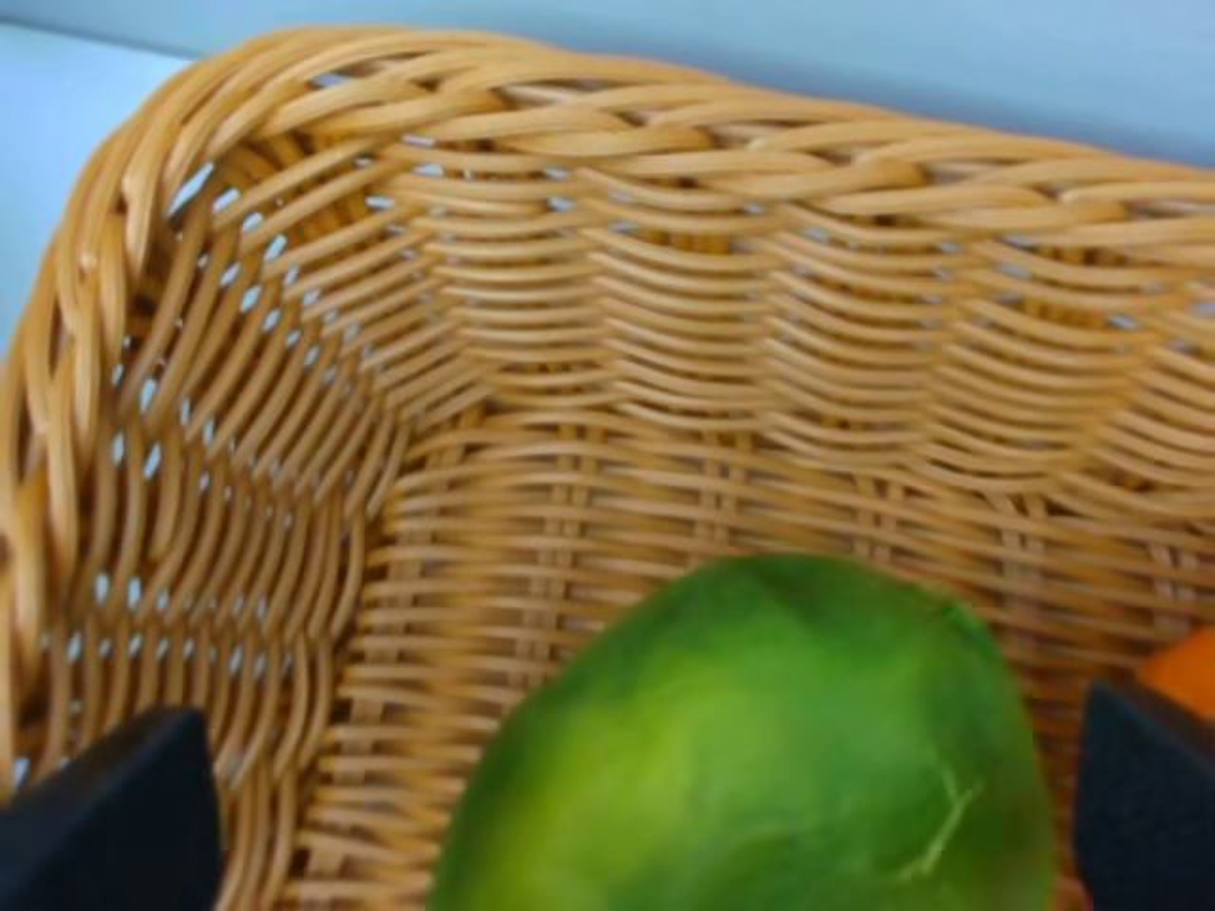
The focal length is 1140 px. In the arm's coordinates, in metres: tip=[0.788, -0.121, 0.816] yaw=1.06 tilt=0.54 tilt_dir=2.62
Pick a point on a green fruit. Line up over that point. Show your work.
Green fruit: pixel (760, 743)
Where the gripper would land: (647, 752)
Gap right in the image ~ 0.012 m
Gap up in the image ~ 0.001 m
Image right, in the arm's axes = (cos(yaw), sin(yaw)) = (cos(1.06), sin(1.06)) = (0.489, 0.872)
Image up, in the arm's axes = (-sin(yaw), cos(yaw)) = (-0.872, 0.489)
Move = gap right * image right + gap up * image up = 0.012 * (0.489, 0.872) + 0.001 * (-0.872, 0.489) = (0.005, 0.011) m
Goal = tip + move = (0.788, -0.121) + (0.005, 0.011) = (0.793, -0.110) m
Length of the move = sqrt(0.005**2 + 0.011**2) = 0.012 m
Lined up already (within 0.02 m)? 0.012 < 0.02, so yes
